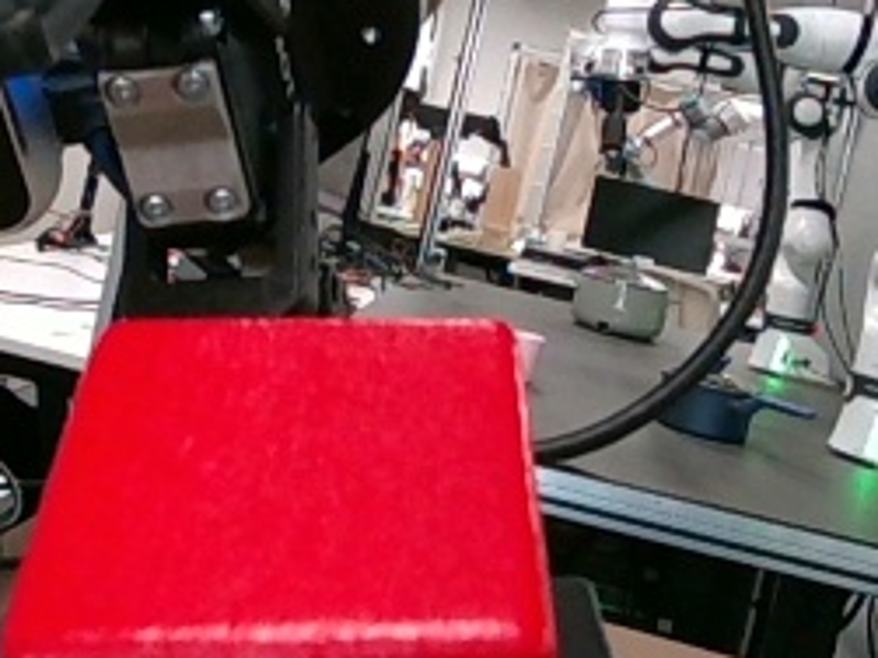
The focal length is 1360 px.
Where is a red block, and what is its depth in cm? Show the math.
Pixel: (278, 638)
Edges: (1, 640), (554, 640)
Size in pixels = 554 − 1 = 553 px
True size ≈ 4.7 cm
Distance from the camera = focal length × true size ÷ size in pixels = 1360 × 4.7 ÷ 553 = 11.6 cm
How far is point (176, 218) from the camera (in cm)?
31.4
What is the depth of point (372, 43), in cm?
33.3
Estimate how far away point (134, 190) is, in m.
0.314
